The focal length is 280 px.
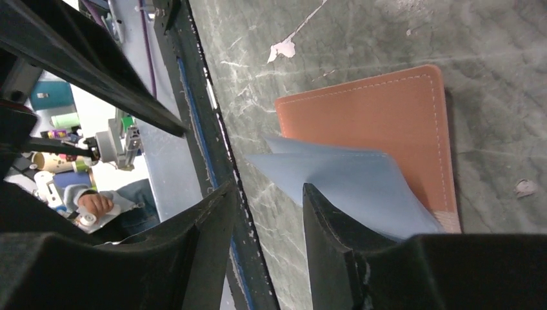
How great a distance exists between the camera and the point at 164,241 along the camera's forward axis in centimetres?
7.0

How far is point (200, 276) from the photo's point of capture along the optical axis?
8.2 centimetres

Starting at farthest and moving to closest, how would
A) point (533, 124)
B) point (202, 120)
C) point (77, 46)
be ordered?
point (202, 120), point (77, 46), point (533, 124)

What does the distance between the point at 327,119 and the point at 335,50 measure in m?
0.039

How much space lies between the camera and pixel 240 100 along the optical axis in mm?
255

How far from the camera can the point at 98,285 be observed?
42 mm

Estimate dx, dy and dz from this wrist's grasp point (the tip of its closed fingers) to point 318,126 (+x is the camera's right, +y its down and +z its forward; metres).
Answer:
(0.029, -0.035, 0.013)

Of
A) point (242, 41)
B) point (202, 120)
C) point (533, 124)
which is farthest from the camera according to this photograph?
point (202, 120)

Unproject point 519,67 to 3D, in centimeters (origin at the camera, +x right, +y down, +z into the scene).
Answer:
(8.1, -2.9, 9.4)

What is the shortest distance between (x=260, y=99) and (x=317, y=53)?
7.4 centimetres

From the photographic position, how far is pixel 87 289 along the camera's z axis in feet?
0.130

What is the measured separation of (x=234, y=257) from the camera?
33.8 cm

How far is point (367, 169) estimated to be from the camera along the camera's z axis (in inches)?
5.50

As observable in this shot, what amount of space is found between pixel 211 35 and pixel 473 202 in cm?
26.1

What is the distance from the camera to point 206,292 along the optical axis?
0.089 meters

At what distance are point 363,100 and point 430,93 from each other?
0.031 m

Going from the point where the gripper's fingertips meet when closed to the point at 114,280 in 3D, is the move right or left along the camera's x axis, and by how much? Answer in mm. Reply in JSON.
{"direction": "left", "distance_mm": 21}

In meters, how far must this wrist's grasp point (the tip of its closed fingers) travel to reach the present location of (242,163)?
0.134

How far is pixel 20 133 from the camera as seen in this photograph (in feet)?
0.461

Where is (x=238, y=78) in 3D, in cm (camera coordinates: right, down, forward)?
(-3.6, -6.8, 25.2)

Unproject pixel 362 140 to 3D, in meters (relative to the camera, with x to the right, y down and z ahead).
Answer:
(0.042, -0.007, 0.141)

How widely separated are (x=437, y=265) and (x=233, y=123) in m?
0.257

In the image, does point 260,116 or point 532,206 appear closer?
point 532,206

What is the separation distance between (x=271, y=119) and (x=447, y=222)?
140 mm

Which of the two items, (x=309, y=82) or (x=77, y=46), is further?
(x=309, y=82)

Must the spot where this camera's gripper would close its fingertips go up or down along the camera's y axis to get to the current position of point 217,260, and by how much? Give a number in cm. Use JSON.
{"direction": "down", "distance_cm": 2.1}

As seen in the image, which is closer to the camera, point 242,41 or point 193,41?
point 242,41
